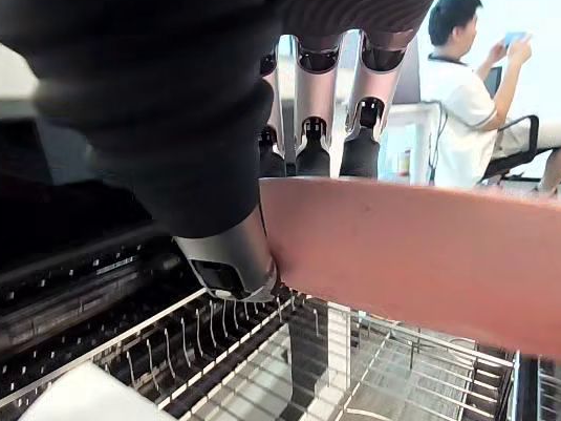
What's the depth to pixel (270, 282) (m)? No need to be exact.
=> 0.10 m.
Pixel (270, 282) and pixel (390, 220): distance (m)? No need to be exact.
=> 0.04 m.
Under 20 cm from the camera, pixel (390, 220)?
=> Yes.
